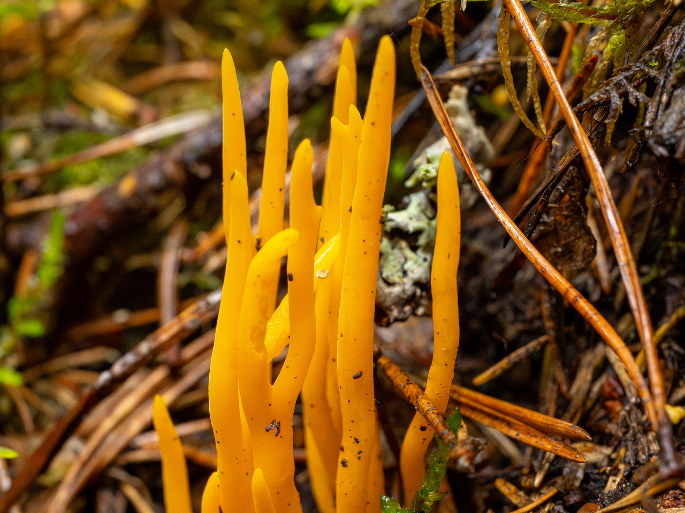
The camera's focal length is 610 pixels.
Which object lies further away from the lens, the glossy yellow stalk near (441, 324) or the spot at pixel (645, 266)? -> The spot at pixel (645, 266).
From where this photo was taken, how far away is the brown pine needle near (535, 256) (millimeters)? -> Looks like 79mm.
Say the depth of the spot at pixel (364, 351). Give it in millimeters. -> About 77mm.
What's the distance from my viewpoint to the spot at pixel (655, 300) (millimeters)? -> Depth: 97mm.
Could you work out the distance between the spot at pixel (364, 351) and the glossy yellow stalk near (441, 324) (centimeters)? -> That's roughly 1.1cm.
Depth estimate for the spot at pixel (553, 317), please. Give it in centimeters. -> It's 9.8cm away.
